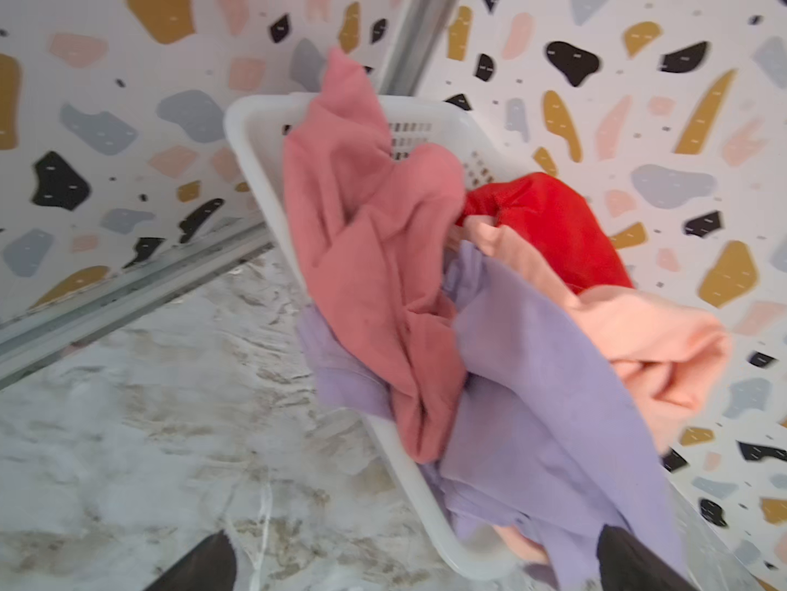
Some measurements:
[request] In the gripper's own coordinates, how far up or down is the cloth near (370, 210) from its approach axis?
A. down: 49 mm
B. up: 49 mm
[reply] B
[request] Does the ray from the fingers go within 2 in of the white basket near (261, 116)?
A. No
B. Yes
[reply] A
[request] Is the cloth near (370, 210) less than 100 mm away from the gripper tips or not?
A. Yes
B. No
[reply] B
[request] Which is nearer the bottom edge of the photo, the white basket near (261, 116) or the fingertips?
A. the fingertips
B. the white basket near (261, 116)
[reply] A
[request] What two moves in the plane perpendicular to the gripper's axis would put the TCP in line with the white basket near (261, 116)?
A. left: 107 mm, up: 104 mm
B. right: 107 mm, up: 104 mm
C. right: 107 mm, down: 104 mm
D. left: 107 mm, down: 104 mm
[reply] A
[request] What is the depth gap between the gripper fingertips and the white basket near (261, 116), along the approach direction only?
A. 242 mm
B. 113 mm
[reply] A
